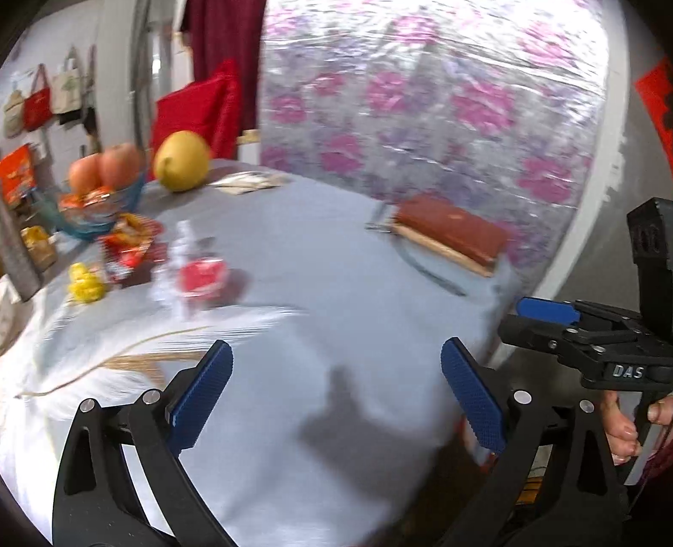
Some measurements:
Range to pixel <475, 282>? 29.0 cm
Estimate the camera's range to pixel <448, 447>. 15.1 cm
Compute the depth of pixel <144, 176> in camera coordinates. 36.8 cm
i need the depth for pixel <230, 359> 10.7 cm
